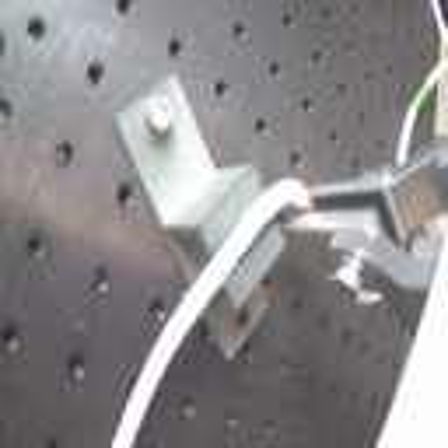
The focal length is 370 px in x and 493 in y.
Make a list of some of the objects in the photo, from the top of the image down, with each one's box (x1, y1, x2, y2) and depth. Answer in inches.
1. white cable: [396, 60, 448, 164]; 9.3 in
2. metal bracket: [116, 77, 284, 360]; 5.3 in
3. silver screw: [144, 94, 172, 133]; 5.0 in

